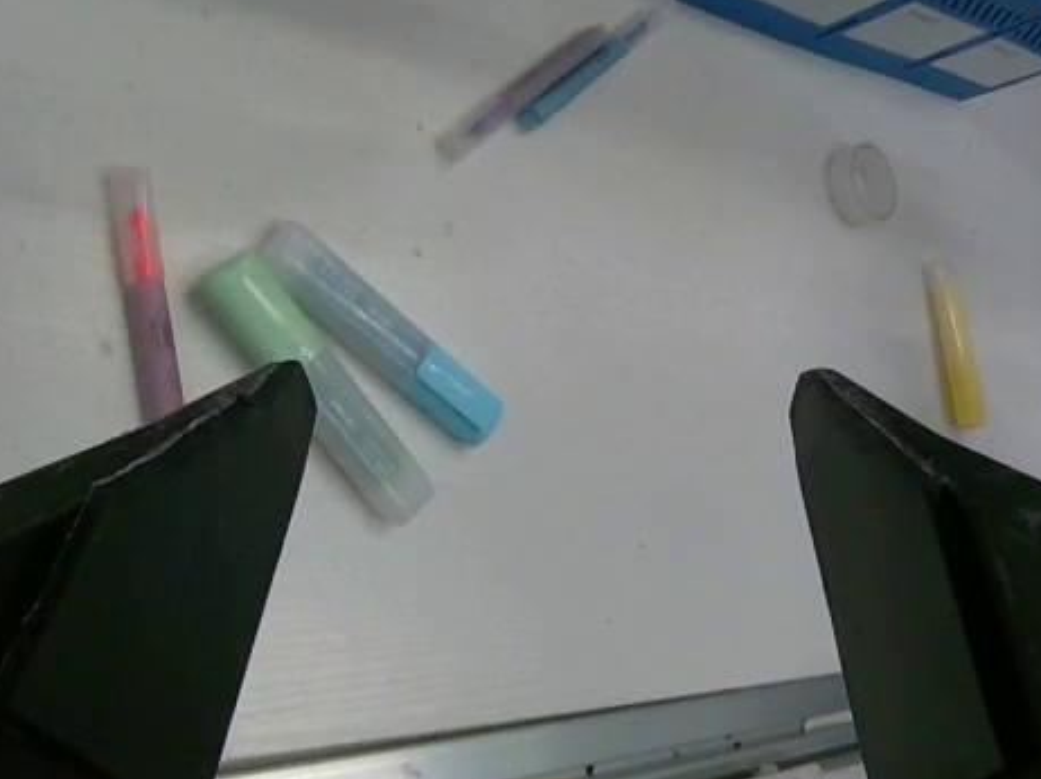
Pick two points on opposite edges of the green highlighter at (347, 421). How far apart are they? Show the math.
Real span ≈ 11.6 cm
Opposite edges: (221, 267), (418, 507)
Apparent span = √((418 - 221)² + (507 - 267)²) = 310 px
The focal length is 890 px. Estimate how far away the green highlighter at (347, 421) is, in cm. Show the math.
Depth = focal length · real span / apparent span = 890 · 11.6 / 310 = 33.3 cm
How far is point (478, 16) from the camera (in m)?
0.413
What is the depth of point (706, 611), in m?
0.439
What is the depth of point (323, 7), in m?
0.364
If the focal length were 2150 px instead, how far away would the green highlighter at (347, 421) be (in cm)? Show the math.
Depth = focal length · real span / apparent span = 2150 · 11.6 / 310 = 80.5 cm
